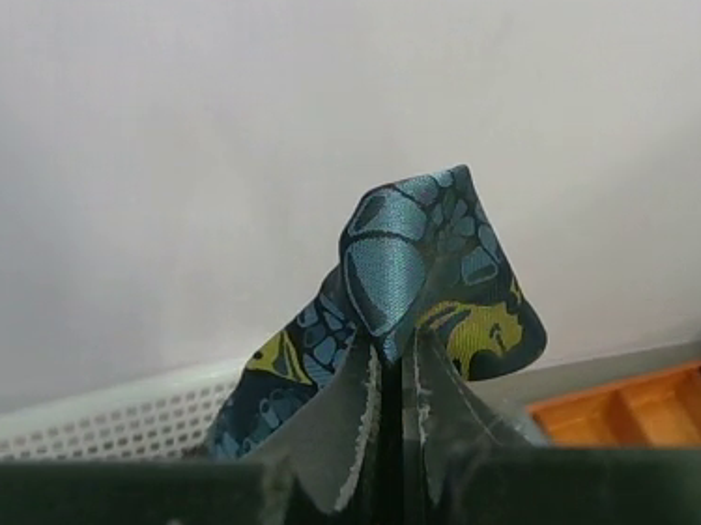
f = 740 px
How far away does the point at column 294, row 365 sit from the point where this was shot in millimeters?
Roughly 155 mm.
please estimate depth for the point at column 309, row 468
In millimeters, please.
Roughly 78 mm.
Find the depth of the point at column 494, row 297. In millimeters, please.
Roughly 166 mm.
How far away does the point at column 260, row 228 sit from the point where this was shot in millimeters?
Roughly 455 mm.
